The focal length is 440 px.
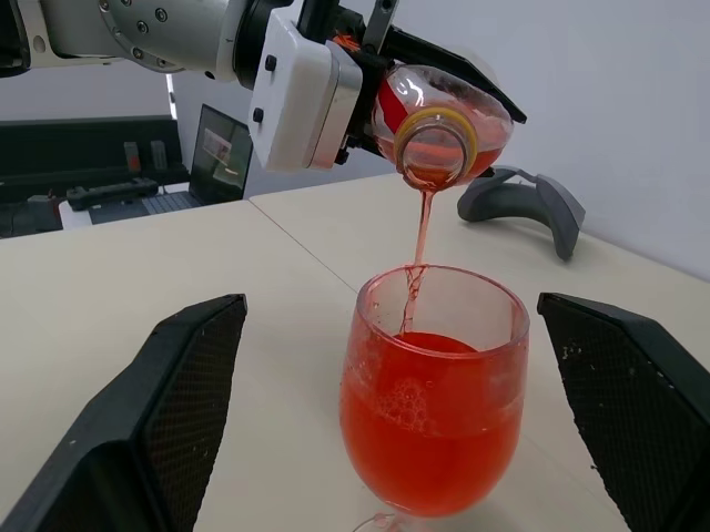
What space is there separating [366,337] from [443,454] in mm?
46

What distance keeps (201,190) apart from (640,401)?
1.002 m

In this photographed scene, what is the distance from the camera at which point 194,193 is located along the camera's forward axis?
99.5 cm

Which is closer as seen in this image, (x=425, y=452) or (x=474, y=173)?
(x=425, y=452)

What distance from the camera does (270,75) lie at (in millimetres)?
169

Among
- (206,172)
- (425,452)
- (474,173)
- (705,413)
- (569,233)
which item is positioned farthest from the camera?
(206,172)

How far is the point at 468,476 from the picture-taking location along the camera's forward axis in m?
0.147

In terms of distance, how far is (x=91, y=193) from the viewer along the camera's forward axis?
37.47 inches

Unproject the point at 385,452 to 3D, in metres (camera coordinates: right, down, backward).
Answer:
(0.013, 0.065, -0.150)

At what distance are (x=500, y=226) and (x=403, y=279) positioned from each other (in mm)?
505

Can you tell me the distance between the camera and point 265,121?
17.3 centimetres

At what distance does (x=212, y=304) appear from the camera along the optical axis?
0.089m

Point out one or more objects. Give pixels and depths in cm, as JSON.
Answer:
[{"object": "drink", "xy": [426, 427], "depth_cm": 14.1}]

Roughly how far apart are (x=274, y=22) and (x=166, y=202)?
0.893 metres

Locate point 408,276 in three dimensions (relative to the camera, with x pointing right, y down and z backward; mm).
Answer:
(25, 5, -181)

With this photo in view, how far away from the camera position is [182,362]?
0.219 ft

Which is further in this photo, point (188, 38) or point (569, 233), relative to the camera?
point (569, 233)

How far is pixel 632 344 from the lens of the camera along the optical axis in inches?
2.77
